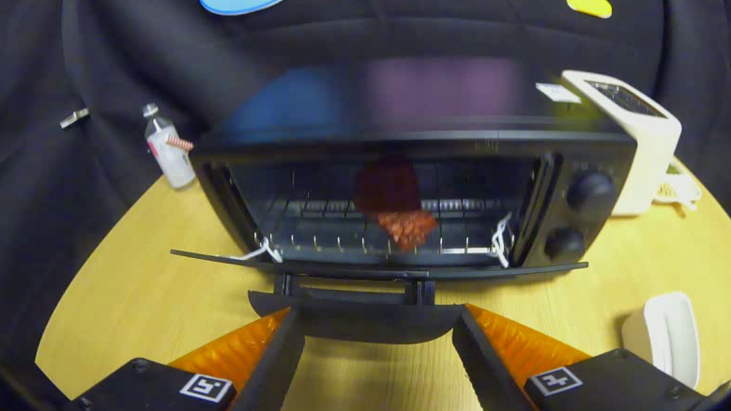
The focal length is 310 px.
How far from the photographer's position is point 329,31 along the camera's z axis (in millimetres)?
567

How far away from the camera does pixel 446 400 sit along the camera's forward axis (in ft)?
0.655

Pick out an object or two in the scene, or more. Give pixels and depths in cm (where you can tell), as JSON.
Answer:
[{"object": "white toaster", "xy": [655, 157]}, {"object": "white dish", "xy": [664, 335]}, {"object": "black toaster oven", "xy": [420, 149], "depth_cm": 18.2}, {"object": "door handle", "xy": [356, 309]}, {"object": "small bottle", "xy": [169, 153], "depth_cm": 47.0}]

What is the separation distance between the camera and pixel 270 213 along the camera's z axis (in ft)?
1.056

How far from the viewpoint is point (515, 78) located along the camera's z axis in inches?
9.74

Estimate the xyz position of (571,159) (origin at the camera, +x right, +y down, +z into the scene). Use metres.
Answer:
(0.137, -0.033, 0.169)

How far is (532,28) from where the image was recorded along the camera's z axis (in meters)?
0.522

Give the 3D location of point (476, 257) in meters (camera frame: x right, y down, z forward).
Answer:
(0.104, 0.057, 0.273)

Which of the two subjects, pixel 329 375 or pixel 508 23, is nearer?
pixel 329 375

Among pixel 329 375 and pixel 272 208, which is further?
pixel 272 208

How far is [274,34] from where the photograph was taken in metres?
0.569

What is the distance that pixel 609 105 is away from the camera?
263 mm

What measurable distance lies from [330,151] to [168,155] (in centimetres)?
44.2

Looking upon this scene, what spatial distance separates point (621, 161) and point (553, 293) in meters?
0.173

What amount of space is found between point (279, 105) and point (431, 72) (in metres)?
0.154

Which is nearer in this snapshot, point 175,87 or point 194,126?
point 175,87

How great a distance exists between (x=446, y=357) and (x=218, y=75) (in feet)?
2.539

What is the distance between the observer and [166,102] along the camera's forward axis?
653 mm
